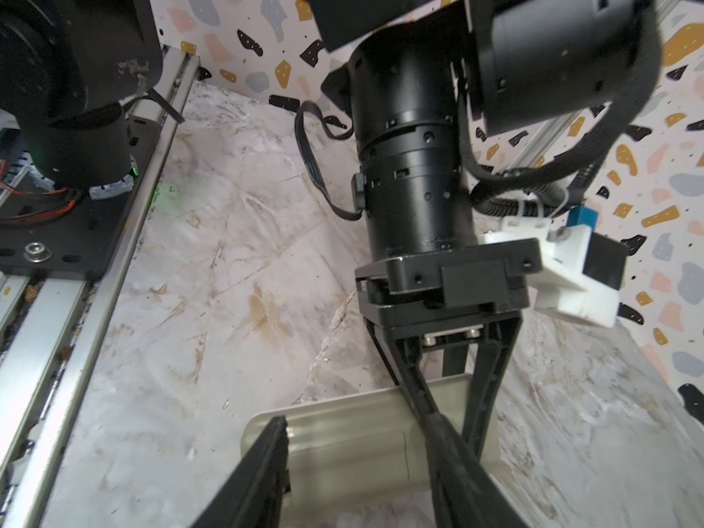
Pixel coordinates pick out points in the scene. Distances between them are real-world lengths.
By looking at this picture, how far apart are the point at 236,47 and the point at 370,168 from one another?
0.477m

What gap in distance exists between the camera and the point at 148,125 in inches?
12.88

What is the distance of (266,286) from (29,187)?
192 millimetres

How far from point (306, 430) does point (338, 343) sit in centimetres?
13.0

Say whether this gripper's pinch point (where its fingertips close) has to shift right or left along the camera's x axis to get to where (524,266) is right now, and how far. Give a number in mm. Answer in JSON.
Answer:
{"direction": "right", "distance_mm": 67}

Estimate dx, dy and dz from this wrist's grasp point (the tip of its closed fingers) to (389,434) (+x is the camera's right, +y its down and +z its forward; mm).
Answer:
(17, 27, 49)

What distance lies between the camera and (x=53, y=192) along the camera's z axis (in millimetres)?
235

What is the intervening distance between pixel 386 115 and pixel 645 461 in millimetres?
458

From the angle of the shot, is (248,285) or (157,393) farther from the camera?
(248,285)

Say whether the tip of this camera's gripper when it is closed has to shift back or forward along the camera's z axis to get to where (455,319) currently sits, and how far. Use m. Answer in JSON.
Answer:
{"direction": "forward", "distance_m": 0.035}

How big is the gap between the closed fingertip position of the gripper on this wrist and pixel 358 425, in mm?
54

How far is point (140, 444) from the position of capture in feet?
0.587

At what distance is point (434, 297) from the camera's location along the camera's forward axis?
127mm

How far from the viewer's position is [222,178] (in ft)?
1.110

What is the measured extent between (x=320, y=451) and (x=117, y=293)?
0.194 meters

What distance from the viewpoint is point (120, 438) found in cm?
17.7

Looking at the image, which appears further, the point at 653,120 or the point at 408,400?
the point at 653,120

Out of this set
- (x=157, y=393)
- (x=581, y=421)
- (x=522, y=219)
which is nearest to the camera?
(x=522, y=219)

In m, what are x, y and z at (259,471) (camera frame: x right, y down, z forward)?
(-0.022, 0.046, 0.071)

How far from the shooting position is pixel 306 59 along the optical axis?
506 mm

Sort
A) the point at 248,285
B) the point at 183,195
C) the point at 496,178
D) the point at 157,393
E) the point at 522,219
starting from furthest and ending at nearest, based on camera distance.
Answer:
the point at 183,195 → the point at 248,285 → the point at 157,393 → the point at 522,219 → the point at 496,178

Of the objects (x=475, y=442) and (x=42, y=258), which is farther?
(x=42, y=258)

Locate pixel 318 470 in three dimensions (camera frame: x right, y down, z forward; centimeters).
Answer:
(-1.5, 8.7, 13.6)

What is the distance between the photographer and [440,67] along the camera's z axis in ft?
0.464

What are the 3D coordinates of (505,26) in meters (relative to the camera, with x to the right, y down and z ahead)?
(0.062, -0.090, 0.117)

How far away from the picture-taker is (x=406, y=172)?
13.9cm

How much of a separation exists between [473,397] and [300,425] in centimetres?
8.5
